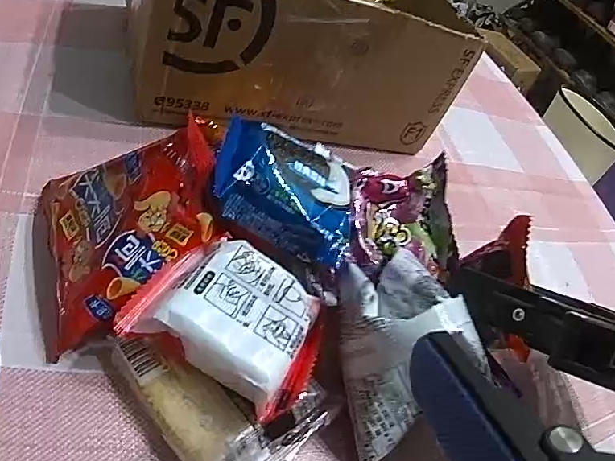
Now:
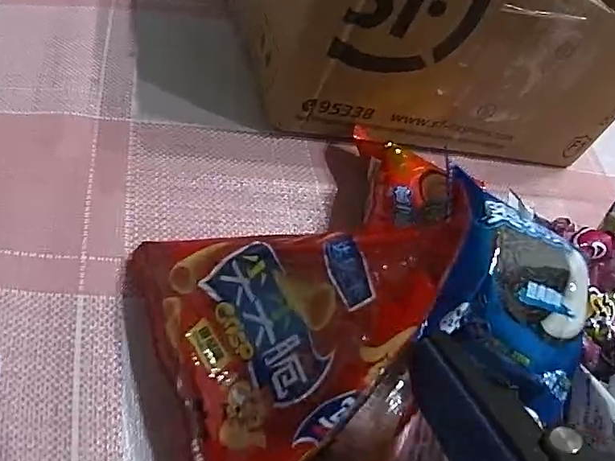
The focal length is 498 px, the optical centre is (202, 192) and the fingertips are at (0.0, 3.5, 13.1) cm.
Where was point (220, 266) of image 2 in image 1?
[79, 179]
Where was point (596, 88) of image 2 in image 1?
[411, 79]
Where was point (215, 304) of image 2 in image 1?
[75, 200]
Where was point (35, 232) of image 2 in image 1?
out of view
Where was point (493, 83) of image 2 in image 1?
[302, 78]
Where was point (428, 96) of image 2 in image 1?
[248, 91]
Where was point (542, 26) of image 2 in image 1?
[329, 30]
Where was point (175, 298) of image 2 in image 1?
[56, 202]
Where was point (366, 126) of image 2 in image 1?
[207, 116]
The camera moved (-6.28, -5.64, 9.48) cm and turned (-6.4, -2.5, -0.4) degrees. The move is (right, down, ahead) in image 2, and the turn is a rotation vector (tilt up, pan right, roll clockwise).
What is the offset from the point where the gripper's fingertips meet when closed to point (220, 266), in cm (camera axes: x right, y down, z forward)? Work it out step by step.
In image 1: (79, 179)
Lens distortion: small
Corrected for the turn = (79, 179) rotated by (6.4, 2.5, 0.4) degrees = (101, 123)
Disparity in y = 123 - 266 = -143 px
Pixels from centre = 123 - 192 = -69 px
Depth = (focal length * move down - pixels from centre * move ahead) / disparity = (498 * (-5.64) - (-69) * 9.48) / (-143) = (-2808.72 - (-654.12)) / (-143) = -2154.6 / (-143) = 15.1 cm
Right of the camera = (x - centre x) * depth / focal length = (220 - 202) * 15.1 / 498 = 0.5 cm
Down from the camera = (y - centre y) * depth / focal length = (266 - 192) * 15.1 / 498 = 2.2 cm
From the fingertips = (right, down, depth) - fingertips = (0.5, 2.2, 15.1) - (0.0, 3.5, 13.1) = (0.5, -1.3, 2.0) cm
Between the fingers? no
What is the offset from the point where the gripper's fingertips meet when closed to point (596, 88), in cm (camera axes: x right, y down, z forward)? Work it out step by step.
In image 1: (411, 79)
Lens distortion: too large to triangulate
Depth by eye ≈ 21.4 cm
Right of the camera ≈ 22.6 cm
Down from the camera ≈ -6.0 cm
From the fingertips = (right, down, depth) - fingertips = (22.6, -6.0, 21.4) - (0.0, 3.5, 13.1) = (22.6, -9.5, 8.3) cm
Between the fingers? no
